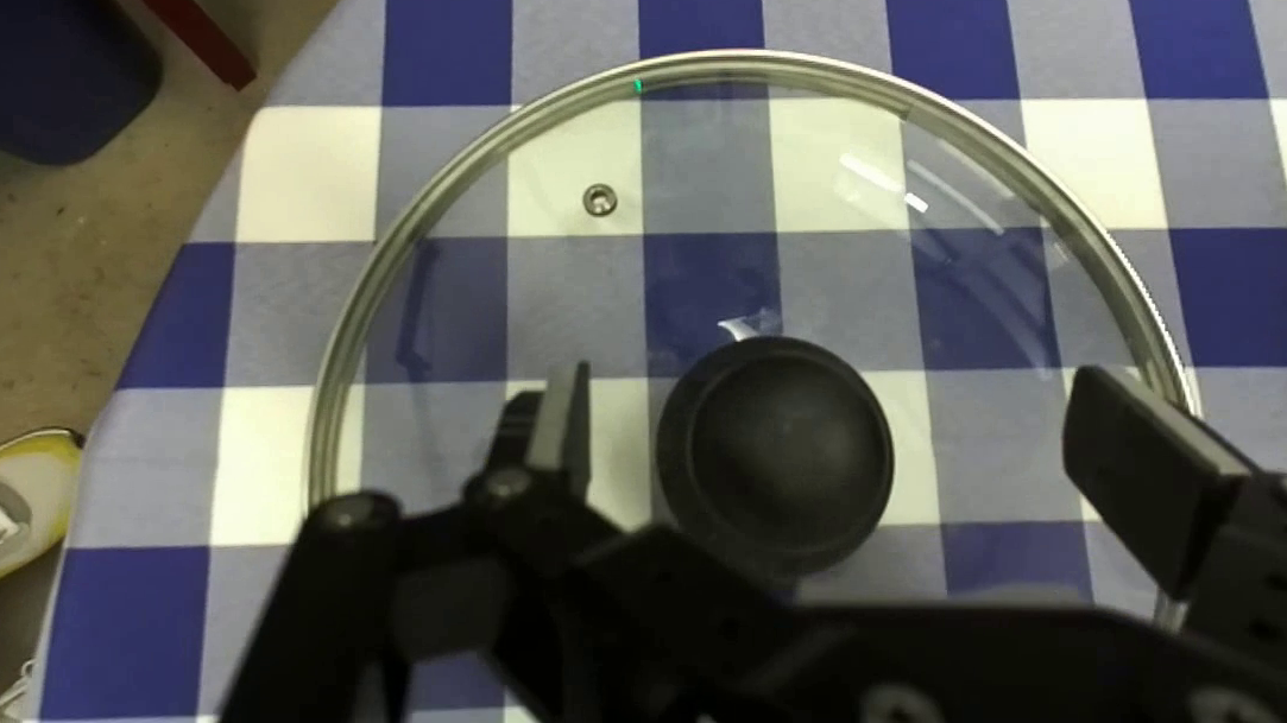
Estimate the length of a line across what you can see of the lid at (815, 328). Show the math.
Physical span: about 23.6 cm
Endpoints: (378, 244), (1192, 401)
Span in the image = sqrt((1192 - 378)^2 + (401 - 244)^2) = 829 px
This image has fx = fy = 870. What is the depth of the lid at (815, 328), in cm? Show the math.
Depth = focal length * physical span / span in the image = 870 * 23.6 / 829 = 24.8 cm
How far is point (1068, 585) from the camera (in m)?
0.24
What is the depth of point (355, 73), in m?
0.27
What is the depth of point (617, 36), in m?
0.28
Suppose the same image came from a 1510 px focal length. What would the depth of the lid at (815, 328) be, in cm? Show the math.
Depth = focal length * physical span / span in the image = 1510 * 23.6 / 829 = 43.0 cm
